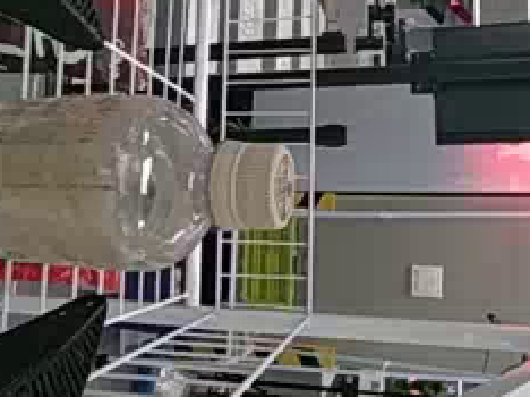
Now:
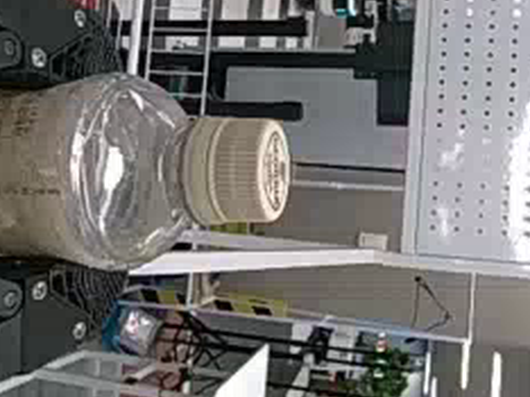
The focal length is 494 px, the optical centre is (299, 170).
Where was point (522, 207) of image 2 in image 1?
out of view
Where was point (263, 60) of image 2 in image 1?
[306, 79]
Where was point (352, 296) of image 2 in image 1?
hidden
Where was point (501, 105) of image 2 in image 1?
out of view
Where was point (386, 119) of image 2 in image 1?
[448, 137]
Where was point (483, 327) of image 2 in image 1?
out of view
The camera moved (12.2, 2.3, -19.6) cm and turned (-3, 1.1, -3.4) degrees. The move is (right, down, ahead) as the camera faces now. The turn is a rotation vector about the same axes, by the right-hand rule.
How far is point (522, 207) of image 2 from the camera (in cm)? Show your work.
Match in image 1: out of view, so can't triangulate
Estimated depth ≈ 52.3 cm
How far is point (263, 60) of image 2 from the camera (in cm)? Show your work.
Match in image 1: (306, 79)
Lens distortion: small
Corrected for the turn = (306, 79) rotated by (3, -1.1, 3.4) degrees = (303, 52)
Disparity in x = 303 - 263 = 40 px
Pixels from centre = 303 - 299 = 4 px
Depth = (focal length · move right - pixels from centre · move ahead) / disparity = (494 · 12.2 - 4 · (-19.6)) / 40 = (6026.8 - (-78.4)) / 40 = 6105.2 / 40 = 152.6 cm
